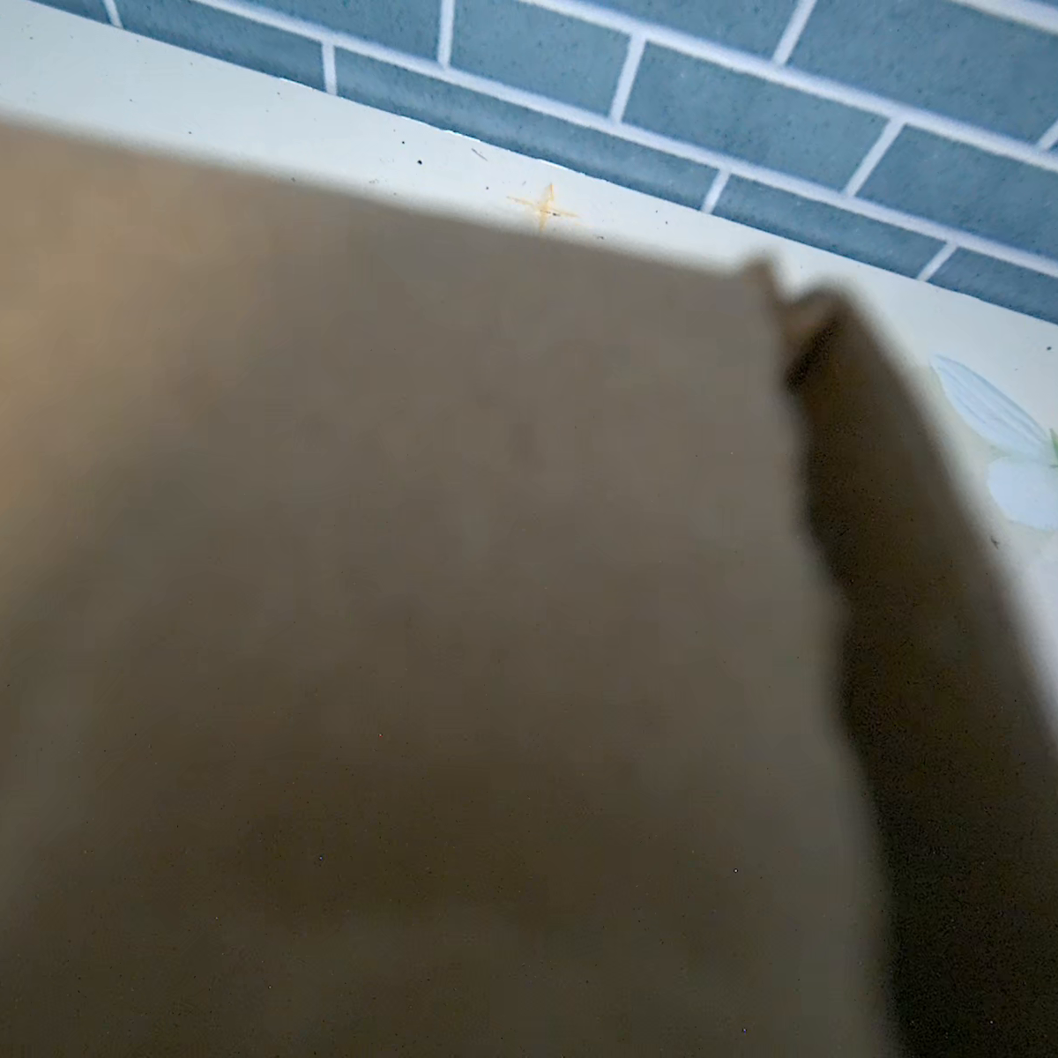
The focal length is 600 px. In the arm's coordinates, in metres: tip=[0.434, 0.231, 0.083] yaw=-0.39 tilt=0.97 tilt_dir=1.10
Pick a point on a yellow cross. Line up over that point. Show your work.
Yellow cross: at (547, 211)
Spot straight below the gripper: (438, 898)
Error right in the picture: about 0.044 m
Error up in the picture: about 0.269 m
Picture right, in the arm's axes = (cos(yaw), sin(yaw)) = (cos(-0.39), sin(-0.39)) = (0.925, -0.380)
Picture up, in the arm's axes = (-sin(yaw), cos(yaw)) = (0.380, 0.925)
Move = error right * picture right + error up * picture up = 0.044 * (0.925, -0.380) + 0.269 * (0.380, 0.925) = (0.143, 0.232) m
New position = tip + move = (0.434, 0.231) + (0.143, 0.232) = (0.577, 0.463) m
Length of the move = sqrt(0.143^2 + 0.232^2) = 0.273 m
Lined up to begin with (within 0.02 m)? 0.273 >= 0.02, so no
